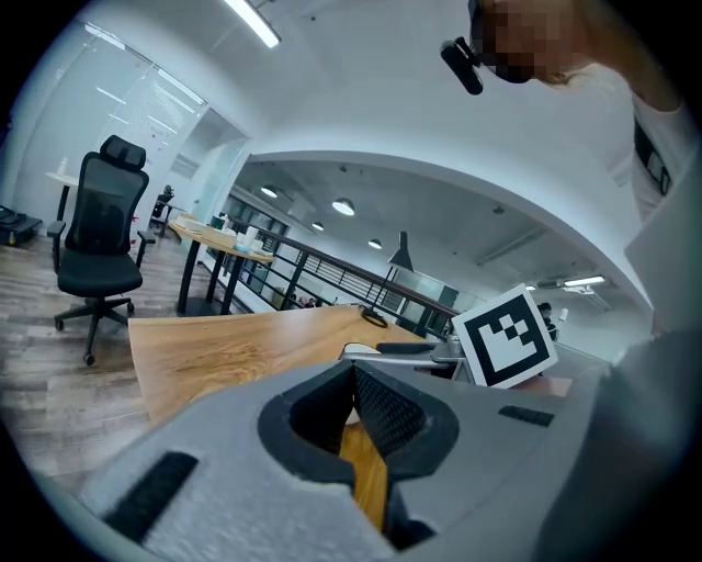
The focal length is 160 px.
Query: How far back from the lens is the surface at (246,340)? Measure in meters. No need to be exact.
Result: 0.25 meters
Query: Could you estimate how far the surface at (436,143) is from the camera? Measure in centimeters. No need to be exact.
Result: 127 centimeters
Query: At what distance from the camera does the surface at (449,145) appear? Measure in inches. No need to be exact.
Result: 48 inches
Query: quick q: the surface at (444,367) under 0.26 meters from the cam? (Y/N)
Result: Y
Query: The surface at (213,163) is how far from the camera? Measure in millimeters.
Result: 2335 millimeters
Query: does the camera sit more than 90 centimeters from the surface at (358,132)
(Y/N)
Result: Y
